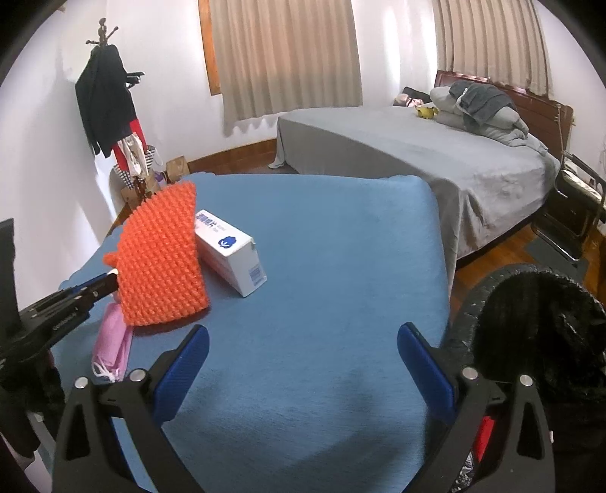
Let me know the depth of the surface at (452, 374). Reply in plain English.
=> That's 6.3cm.
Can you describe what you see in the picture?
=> Blue-padded gripper fingers reach over a blue-covered surface holding a textured orange item, a white box and something pink, with a black-lined bin to the right, another robot gripper at the left, and a grey bed, curtains and a coat stand in the background.
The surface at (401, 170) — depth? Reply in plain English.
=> Looks like 70.0cm.
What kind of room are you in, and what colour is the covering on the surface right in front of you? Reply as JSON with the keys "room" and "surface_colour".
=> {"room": "bedroom", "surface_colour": "blue"}
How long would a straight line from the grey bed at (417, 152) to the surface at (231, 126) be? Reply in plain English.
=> About 202.3cm, straight-line.
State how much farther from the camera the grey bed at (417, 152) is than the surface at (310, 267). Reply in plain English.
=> The grey bed at (417, 152) is 44.7cm farther back.
